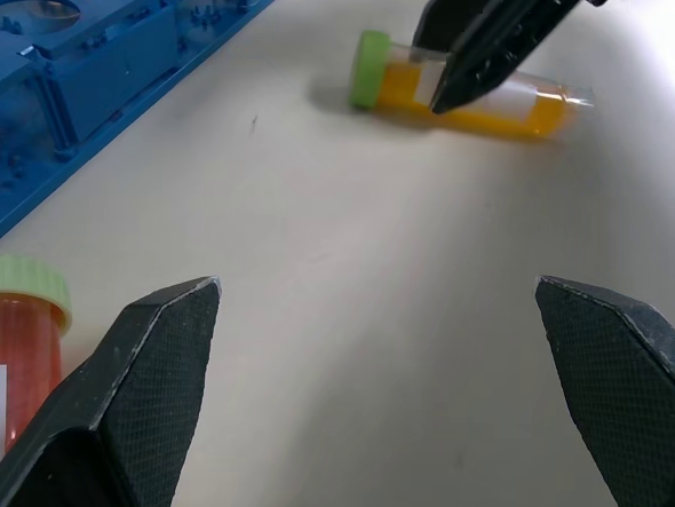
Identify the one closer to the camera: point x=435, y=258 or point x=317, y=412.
point x=317, y=412
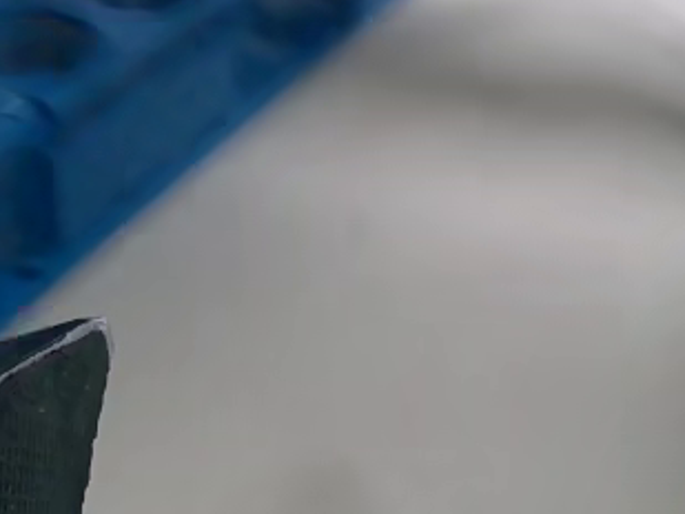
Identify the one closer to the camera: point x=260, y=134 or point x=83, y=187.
point x=83, y=187
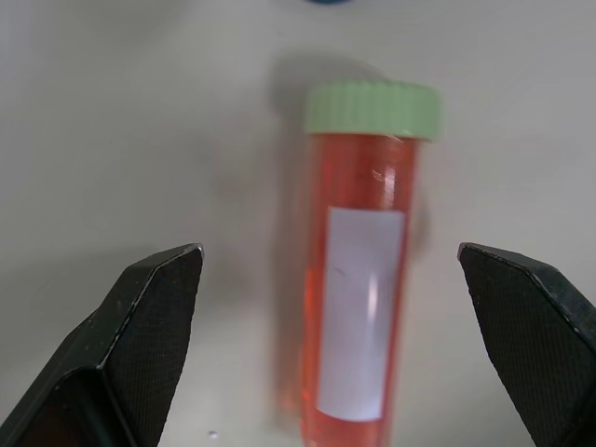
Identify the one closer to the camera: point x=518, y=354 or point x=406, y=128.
point x=518, y=354
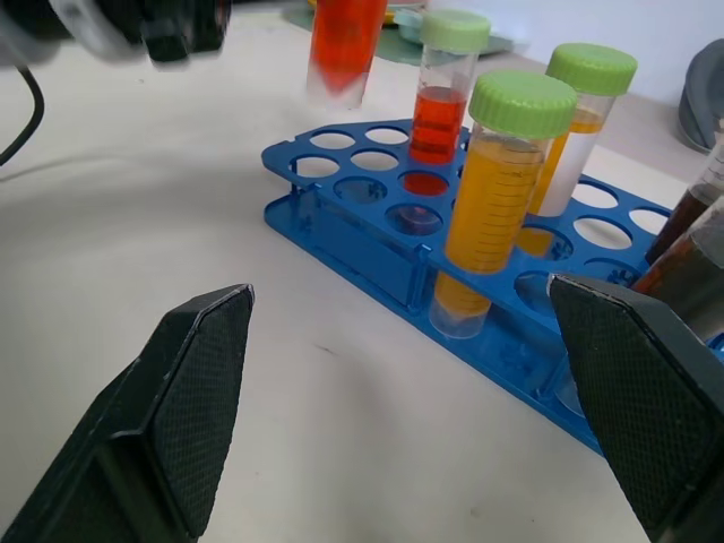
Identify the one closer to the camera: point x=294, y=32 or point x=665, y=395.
point x=665, y=395
